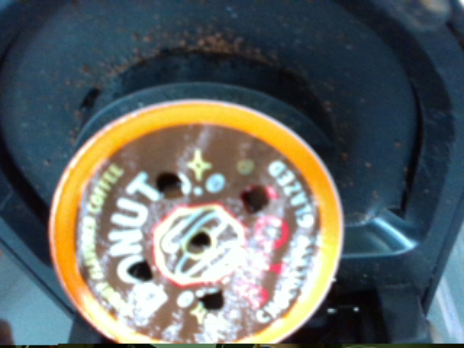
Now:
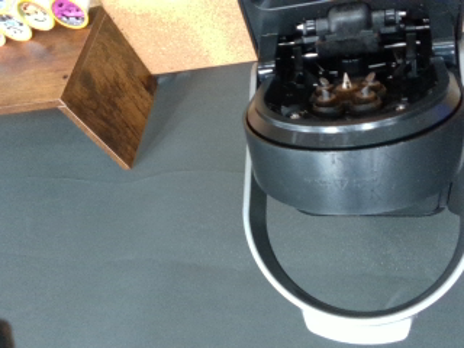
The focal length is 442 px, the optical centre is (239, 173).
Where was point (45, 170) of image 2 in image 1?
out of view
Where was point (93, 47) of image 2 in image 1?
out of view
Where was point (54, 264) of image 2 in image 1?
out of view
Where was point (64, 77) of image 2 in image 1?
out of view
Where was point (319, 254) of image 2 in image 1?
out of view
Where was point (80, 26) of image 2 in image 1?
out of view
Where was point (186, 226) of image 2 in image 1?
out of view
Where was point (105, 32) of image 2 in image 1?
out of view
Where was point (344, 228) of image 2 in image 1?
out of view
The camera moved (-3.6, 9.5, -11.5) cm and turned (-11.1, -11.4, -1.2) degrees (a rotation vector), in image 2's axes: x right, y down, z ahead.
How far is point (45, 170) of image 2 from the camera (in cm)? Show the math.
In image 1: out of view, so can't triangulate
Depth ≈ 68.8 cm
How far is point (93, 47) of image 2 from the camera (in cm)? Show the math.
In image 1: out of view, so can't triangulate
Depth ≈ 60.3 cm
